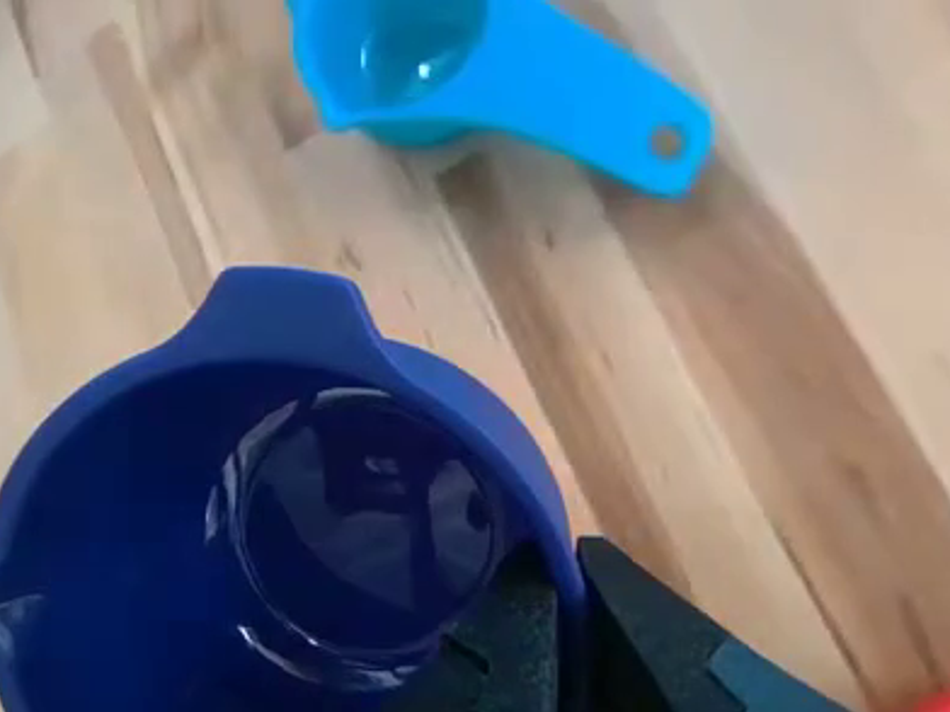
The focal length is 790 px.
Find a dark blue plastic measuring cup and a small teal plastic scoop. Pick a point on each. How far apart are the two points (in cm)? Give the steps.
Dark blue plastic measuring cup: pixel (275, 495), depth ≈ 13.2 cm
Small teal plastic scoop: pixel (592, 112), depth ≈ 22.0 cm
Gap across the image ≈ 12.1 cm
Depth gap = 22.0 − 13.2 = 8.8 cm
Distance = √(gap across the image² + depth gap²) = √(12.1² + 8.8²) = 15.0 cm
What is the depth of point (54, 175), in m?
0.315
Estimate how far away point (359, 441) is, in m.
0.129
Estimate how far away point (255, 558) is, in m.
0.133
